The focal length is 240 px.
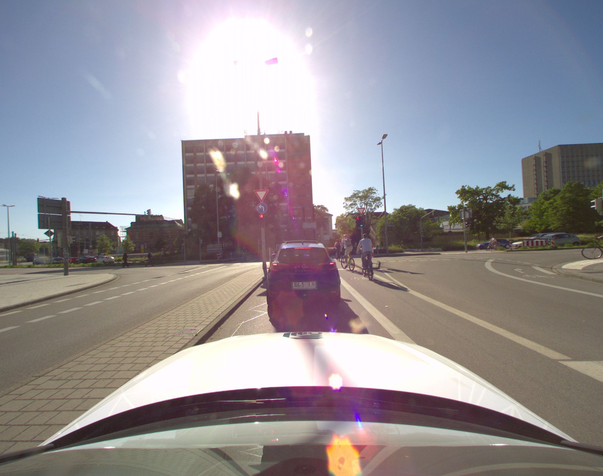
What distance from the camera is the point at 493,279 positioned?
30.1ft

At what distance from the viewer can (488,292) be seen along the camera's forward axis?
6.97 meters

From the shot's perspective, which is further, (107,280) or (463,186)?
(463,186)

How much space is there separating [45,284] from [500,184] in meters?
61.2

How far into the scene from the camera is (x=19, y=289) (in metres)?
11.7

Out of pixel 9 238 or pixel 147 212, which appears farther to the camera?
pixel 9 238

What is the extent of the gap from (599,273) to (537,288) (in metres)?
4.07

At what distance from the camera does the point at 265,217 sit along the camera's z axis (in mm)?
54914

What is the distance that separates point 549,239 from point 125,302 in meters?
33.4

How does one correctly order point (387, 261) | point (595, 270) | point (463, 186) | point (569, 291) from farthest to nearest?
point (463, 186), point (387, 261), point (595, 270), point (569, 291)

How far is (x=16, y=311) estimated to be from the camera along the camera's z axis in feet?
22.2

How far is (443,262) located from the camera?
14987mm

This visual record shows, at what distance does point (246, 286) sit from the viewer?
8011 millimetres

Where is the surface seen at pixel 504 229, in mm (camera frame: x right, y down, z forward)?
(34515, -1428, 41097)

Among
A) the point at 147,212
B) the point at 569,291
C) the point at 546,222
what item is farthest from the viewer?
the point at 546,222

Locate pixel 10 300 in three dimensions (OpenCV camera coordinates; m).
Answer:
(-9.96, 2.12, 8.06)

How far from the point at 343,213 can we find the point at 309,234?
12927 millimetres

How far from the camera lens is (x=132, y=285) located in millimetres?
10752

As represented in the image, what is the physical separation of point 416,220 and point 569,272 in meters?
33.0

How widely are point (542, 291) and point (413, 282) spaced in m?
3.40

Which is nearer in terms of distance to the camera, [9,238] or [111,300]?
[111,300]

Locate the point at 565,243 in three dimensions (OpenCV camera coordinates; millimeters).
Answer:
(24721, 474, 22714)

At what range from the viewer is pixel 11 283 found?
14384mm
